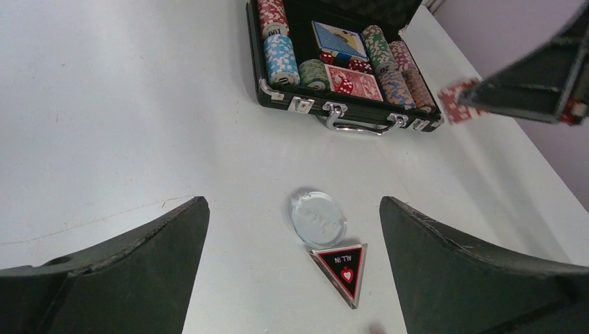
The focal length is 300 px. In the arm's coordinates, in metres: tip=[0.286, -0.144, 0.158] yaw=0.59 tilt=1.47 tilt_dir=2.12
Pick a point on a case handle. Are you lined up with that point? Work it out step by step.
Case handle: at (336, 108)
Going straight down, the gripper lands at: (230, 273)
Offset right in the picture ~ 0.102 m
Offset up in the picture ~ 0.203 m
Picture right, in the arm's axes = (cos(yaw), sin(yaw)) = (cos(0.59), sin(0.59)) = (0.831, 0.556)
Picture up, in the arm's axes = (-sin(yaw), cos(yaw)) = (-0.556, 0.831)
Move = offset right * picture right + offset up * picture up = 0.102 * (0.831, 0.556) + 0.203 * (-0.556, 0.831) = (-0.028, 0.225) m
Goal = tip + move = (0.286, -0.144) + (-0.028, 0.225) = (0.258, 0.081) m
Distance to move = sqrt((-0.028)**2 + 0.225**2) = 0.227 m
Lined up (within 0.02 m)? 0.227 >= 0.02, so no
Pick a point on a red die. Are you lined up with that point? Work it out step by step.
Red die: at (346, 86)
Going straight down, the gripper lands at: (230, 273)
Offset right in the picture ~ 0.117 m
Offset up in the picture ~ 0.241 m
Picture right, in the arm's axes = (cos(yaw), sin(yaw)) = (cos(0.59), sin(0.59)) = (0.831, 0.556)
Picture up, in the arm's axes = (-sin(yaw), cos(yaw)) = (-0.556, 0.831)
Move = offset right * picture right + offset up * picture up = 0.117 * (0.831, 0.556) + 0.241 * (-0.556, 0.831) = (-0.037, 0.265) m
Goal = tip + move = (0.286, -0.144) + (-0.037, 0.265) = (0.249, 0.121) m
Distance to move = sqrt((-0.037)**2 + 0.265**2) = 0.268 m
Lined up (within 0.02 m)? 0.268 >= 0.02, so no
